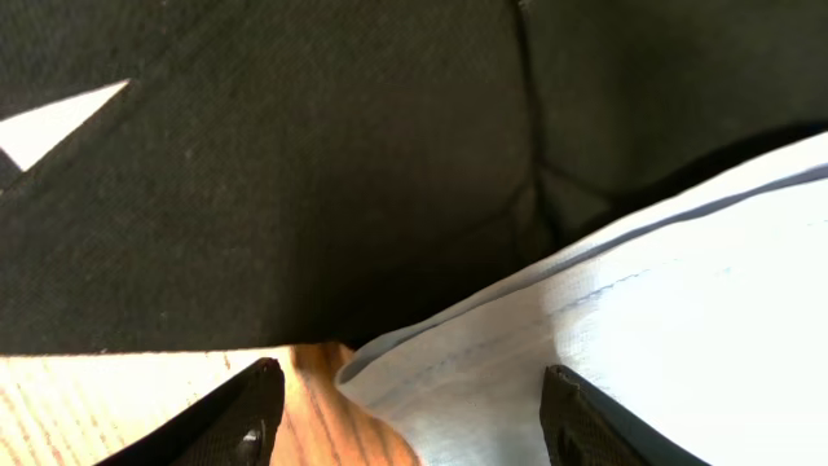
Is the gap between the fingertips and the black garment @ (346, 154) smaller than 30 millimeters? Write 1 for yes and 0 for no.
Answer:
0
